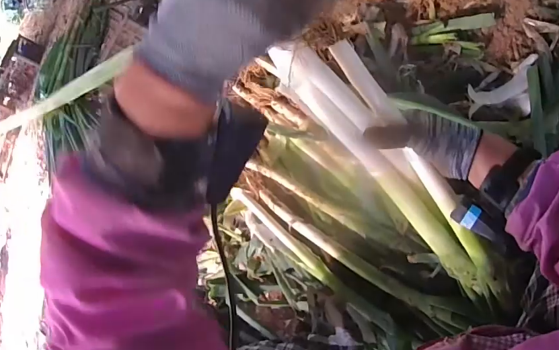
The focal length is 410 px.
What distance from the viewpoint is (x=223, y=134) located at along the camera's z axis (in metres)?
0.25

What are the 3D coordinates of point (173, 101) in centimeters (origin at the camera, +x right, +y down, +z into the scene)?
(-5.5, -3.6, 20.2)

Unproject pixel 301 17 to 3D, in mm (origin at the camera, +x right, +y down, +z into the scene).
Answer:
(11, -85, 208)

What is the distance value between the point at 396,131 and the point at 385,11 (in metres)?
0.81

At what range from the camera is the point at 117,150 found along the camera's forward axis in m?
0.21

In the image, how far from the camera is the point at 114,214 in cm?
20.2

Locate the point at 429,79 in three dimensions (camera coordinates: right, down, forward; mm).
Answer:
(373, -234, 946)

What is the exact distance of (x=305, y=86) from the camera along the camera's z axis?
385 mm

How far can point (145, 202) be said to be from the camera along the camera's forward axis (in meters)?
0.22

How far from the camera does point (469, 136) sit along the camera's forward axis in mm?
379

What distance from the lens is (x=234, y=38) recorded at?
0.19 meters

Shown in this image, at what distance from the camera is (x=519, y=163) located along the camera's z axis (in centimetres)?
35.1

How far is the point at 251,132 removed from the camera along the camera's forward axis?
261 millimetres
